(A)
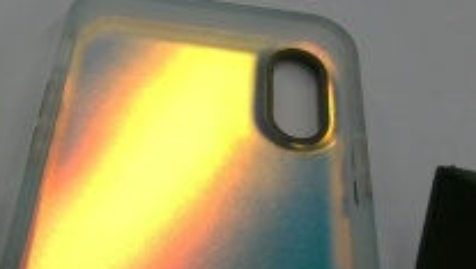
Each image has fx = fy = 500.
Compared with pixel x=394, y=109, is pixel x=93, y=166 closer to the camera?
yes

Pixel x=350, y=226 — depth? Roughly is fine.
120 mm

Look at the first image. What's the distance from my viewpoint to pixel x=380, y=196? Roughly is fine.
127 mm

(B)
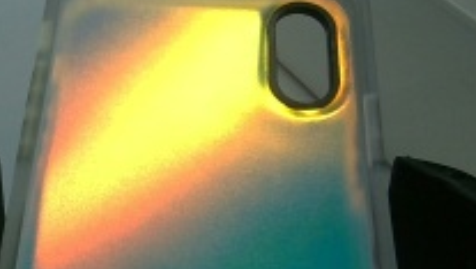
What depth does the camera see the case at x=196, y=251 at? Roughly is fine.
82 mm

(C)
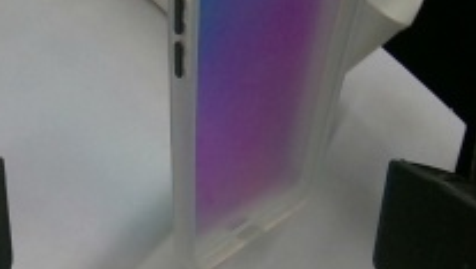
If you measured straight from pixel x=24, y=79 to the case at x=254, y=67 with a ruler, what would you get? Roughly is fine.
137 mm

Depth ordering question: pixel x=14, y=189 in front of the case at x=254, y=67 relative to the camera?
no

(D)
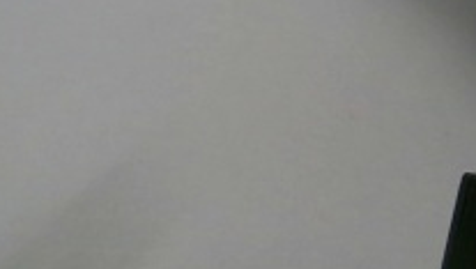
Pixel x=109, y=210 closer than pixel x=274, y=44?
yes

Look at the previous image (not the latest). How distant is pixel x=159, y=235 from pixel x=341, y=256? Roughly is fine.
123 mm

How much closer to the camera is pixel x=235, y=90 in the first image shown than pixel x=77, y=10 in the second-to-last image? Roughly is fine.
162 mm

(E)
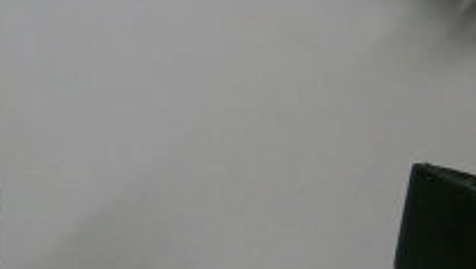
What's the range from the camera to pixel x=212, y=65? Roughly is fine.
256 mm

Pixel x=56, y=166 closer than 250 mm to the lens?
yes

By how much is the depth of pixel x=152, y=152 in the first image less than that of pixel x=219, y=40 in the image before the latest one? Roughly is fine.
127 mm

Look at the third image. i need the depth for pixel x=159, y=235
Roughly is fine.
235 mm

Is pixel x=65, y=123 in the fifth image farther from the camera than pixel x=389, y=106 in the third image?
no

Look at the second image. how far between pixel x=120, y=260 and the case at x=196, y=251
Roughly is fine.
13 mm

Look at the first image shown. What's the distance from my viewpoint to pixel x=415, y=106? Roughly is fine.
147 mm

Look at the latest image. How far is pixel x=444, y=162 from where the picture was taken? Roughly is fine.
274 mm

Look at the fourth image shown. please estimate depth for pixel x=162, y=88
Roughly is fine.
212 mm

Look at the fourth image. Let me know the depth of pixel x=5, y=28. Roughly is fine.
191 mm

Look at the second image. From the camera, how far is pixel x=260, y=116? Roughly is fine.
94 mm

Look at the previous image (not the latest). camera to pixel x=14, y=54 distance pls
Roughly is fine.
186 mm

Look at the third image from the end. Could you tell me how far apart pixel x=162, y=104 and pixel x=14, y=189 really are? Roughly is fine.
110 mm

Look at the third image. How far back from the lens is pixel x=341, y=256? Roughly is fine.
306 mm

